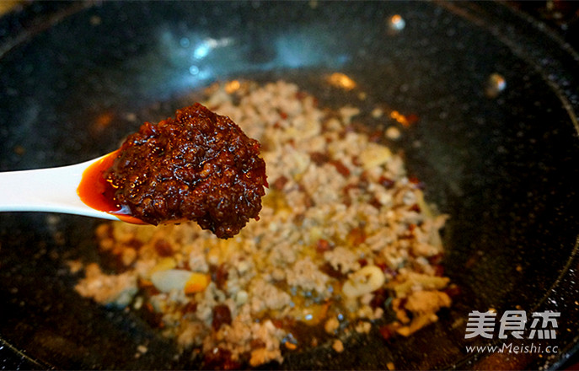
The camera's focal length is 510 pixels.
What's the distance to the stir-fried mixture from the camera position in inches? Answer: 10.4 inches
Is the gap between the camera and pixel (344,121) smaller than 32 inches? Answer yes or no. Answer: yes
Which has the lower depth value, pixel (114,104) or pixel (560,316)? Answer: pixel (560,316)
